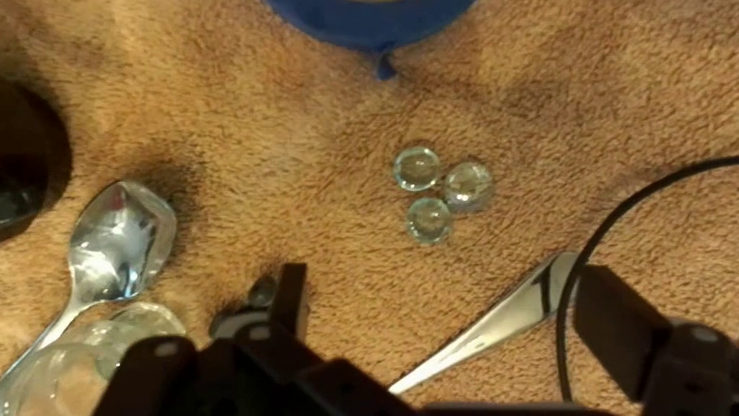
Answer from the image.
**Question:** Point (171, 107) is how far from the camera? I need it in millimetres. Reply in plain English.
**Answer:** Point (171, 107) appears at a camera distance of 212 millimetres.

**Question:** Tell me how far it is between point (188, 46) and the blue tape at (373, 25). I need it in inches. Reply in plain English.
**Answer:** The direct distance between point (188, 46) and the blue tape at (373, 25) works out to 2.9 inches.

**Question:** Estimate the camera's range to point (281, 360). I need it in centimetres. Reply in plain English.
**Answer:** The camera is separated from point (281, 360) by 10.3 centimetres.

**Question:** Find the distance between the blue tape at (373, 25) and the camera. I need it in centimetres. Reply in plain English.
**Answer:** The distance between the lens and the blue tape at (373, 25) is 18.9 centimetres.

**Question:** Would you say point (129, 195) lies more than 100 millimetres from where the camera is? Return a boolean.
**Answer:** true

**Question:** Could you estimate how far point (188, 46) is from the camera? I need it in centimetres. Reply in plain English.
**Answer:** The z-distance from the camera to point (188, 46) is 20.8 centimetres.

